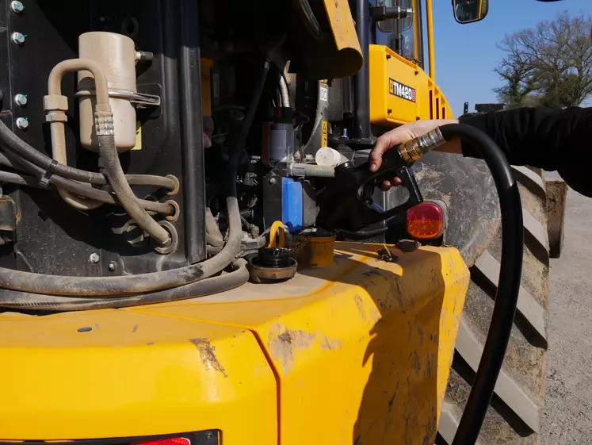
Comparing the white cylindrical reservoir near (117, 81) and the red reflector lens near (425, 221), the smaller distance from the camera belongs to the white cylindrical reservoir.
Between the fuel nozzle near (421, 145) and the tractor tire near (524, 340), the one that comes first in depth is the fuel nozzle.
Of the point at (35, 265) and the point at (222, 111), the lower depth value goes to the point at (35, 265).
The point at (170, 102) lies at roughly 1.49m from the camera.
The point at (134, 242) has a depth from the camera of 1.54m.
